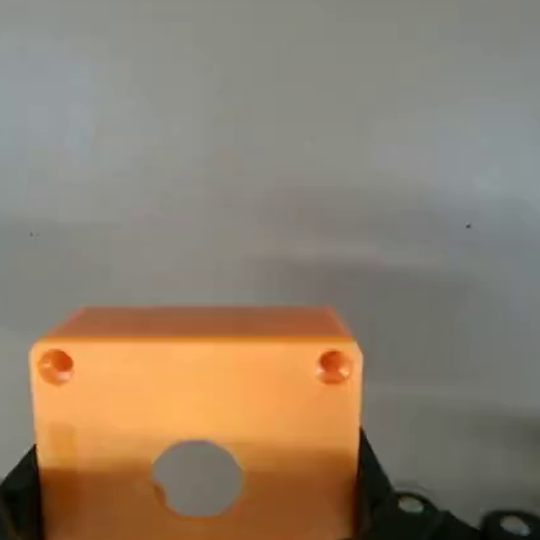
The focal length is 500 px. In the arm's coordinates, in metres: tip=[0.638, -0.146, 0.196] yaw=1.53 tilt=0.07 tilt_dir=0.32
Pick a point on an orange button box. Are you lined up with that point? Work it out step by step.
Orange button box: pixel (196, 436)
Going straight down, the gripper lands at: (209, 437)
Gap right in the image ≈ -0.002 m
Gap up in the image ≈ 0.021 m
Image right, in the arm's axes = (cos(yaw), sin(yaw)) = (cos(1.53), sin(1.53)) = (0.041, 0.999)
Image up, in the arm's axes = (-sin(yaw), cos(yaw)) = (-0.999, 0.041)
Move = gap right × image right + gap up × image up = -0.002 × (0.041, 0.999) + 0.021 × (-0.999, 0.041) = (-0.021, -0.001) m
Target = tip + move = (0.638, -0.146) + (-0.021, -0.001) = (0.617, -0.147) m
Distance to move = √((-0.021)² + (-0.001)²) = 0.021 m
Lined up (within 0.02 m)? 0.021 ≥ 0.02, so no
